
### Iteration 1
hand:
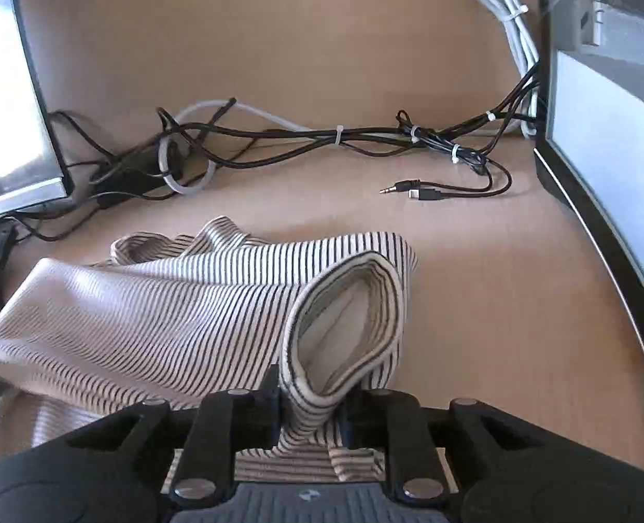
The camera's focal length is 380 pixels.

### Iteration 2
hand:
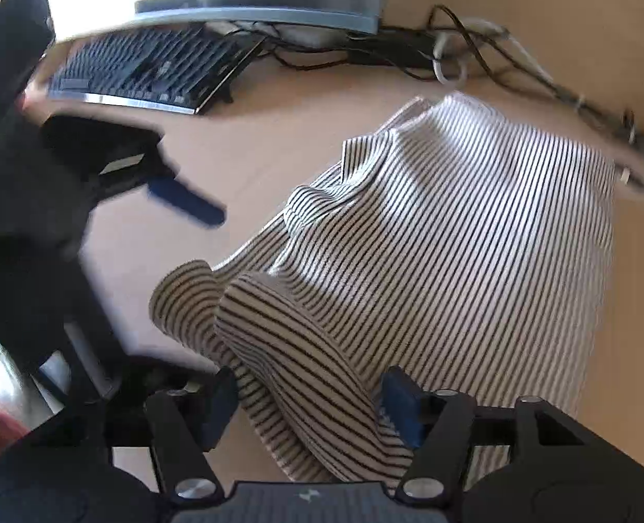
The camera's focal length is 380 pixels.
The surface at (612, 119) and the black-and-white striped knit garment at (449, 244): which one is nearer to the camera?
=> black-and-white striped knit garment at (449, 244)
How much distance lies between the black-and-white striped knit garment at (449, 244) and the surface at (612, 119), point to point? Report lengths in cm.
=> 33.4
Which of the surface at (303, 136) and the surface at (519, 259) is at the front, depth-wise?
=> surface at (519, 259)
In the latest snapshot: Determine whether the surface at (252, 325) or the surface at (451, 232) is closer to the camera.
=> surface at (252, 325)
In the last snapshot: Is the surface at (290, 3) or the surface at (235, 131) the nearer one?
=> surface at (290, 3)
